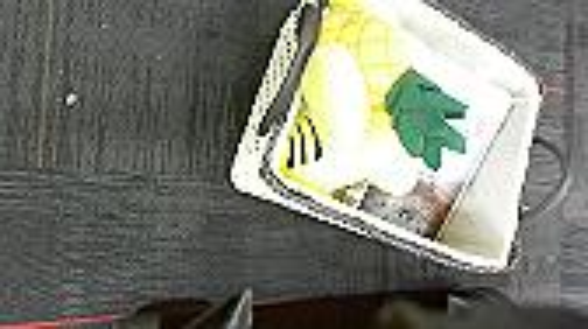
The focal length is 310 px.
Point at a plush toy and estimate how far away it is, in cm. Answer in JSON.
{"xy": [372, 134], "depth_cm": 34.3}
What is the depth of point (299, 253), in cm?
52.0
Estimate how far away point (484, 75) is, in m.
0.474
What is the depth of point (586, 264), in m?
0.805
